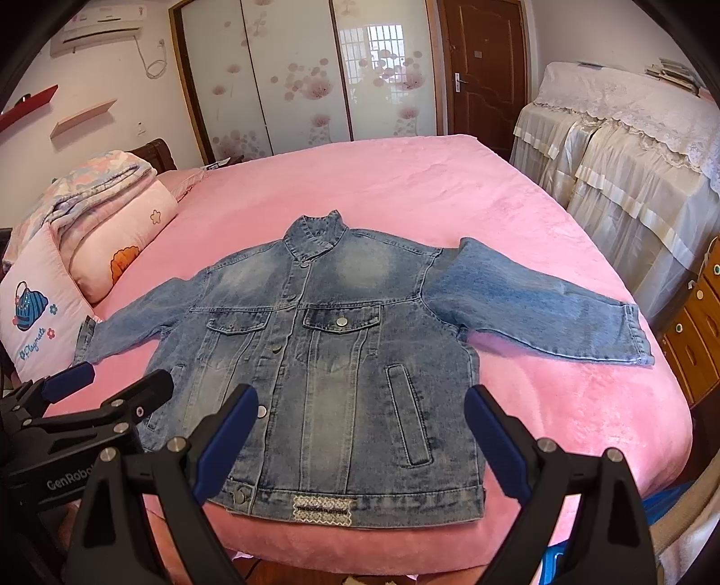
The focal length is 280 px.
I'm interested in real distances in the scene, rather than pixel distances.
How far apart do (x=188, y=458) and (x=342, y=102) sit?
2.38 meters

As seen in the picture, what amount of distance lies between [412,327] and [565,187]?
1.36 metres

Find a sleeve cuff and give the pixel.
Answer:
[630,333]

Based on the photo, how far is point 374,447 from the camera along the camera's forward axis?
290 millimetres

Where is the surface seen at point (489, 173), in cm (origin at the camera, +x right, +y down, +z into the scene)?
(47.6, -50.1, 84.0)

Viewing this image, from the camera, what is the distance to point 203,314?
48.7 cm

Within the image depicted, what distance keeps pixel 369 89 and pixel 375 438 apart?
2.30m

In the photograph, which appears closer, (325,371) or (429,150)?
(325,371)

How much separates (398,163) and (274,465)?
43.20 inches

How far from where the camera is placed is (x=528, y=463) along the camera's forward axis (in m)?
0.06

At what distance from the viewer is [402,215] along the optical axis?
2.160ft

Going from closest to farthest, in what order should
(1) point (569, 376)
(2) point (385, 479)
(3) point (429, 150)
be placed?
(2) point (385, 479), (1) point (569, 376), (3) point (429, 150)

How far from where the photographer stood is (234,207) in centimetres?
90.5

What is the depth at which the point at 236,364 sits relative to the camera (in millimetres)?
395

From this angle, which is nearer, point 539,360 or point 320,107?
point 539,360

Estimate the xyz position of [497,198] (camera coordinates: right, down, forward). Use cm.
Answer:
(39.8, -32.1, 68.1)

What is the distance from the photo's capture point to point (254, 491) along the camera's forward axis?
249mm

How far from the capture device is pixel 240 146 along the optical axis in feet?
6.67
